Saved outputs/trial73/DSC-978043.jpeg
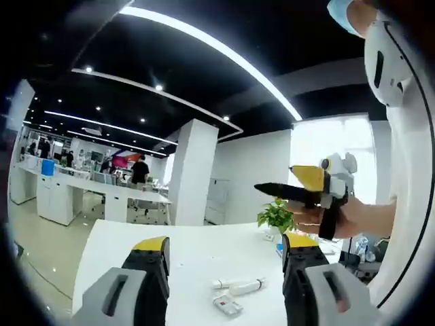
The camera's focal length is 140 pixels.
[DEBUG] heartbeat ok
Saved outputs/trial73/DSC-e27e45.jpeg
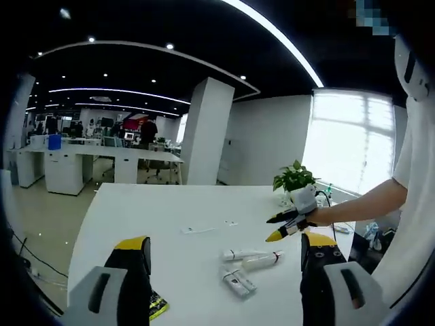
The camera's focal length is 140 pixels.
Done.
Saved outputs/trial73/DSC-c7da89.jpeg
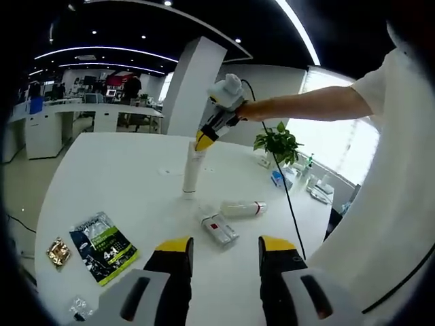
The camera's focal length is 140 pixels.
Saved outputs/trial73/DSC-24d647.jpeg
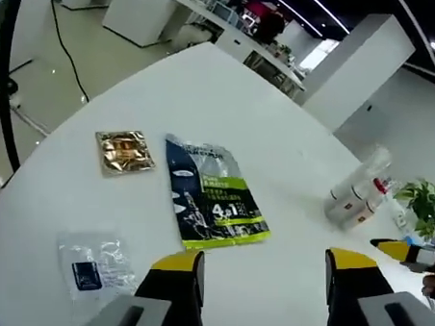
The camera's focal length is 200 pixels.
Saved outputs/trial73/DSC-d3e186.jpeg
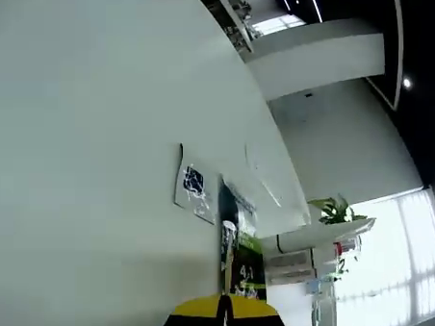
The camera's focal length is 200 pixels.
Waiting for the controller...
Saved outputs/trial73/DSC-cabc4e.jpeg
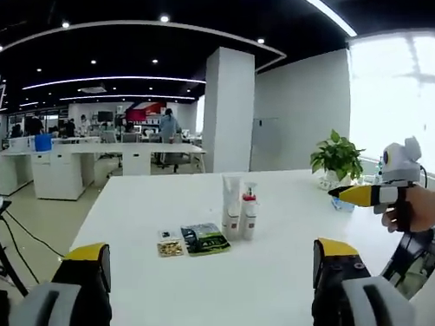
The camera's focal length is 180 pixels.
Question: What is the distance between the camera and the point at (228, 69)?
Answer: 9.1ft

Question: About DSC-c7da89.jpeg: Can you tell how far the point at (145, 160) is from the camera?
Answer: 1.8ft

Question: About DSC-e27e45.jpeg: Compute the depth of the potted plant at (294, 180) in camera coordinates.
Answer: 3.2ft

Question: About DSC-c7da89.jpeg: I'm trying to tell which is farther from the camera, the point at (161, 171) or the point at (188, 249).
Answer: the point at (161, 171)

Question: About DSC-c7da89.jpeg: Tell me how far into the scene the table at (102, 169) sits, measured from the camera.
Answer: 1.2ft

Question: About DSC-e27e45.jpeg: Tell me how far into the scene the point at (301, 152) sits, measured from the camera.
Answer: 7.7ft

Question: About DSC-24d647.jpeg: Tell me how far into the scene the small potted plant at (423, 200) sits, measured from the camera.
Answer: 2.0ft

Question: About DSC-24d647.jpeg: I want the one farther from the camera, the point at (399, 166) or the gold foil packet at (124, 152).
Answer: the point at (399, 166)

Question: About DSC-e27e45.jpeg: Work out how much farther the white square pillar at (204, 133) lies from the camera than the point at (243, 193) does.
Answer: 5.0ft

